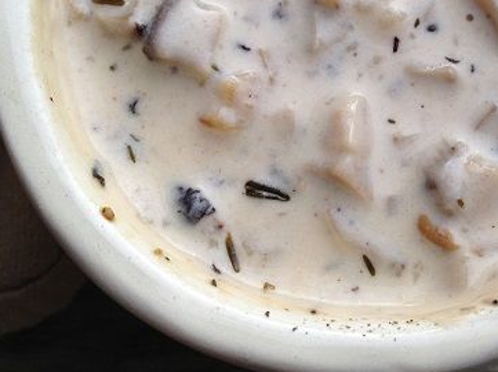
Q1. i need the depth for the white mushroom chunk at (351, 145)
A1. 29.3 cm

Q2. I'm curious how long the white mushroom chunk at (351, 145) is.
A2. 1.5 cm

Q3. Distance from the white mushroom chunk at (351, 145) to the creamy mushroom soup at (351, 17)?
A3. 2.1 cm

Q4. If I drew a straight line from the white ceramic bowl at (313, 334) to the dark mushroom slice at (185, 33), how long would it be?
A4. 5.1 cm

Q5. Tell me how far into the scene the dark mushroom slice at (185, 33) sits, measured from the camera.
A5. 29.7 cm

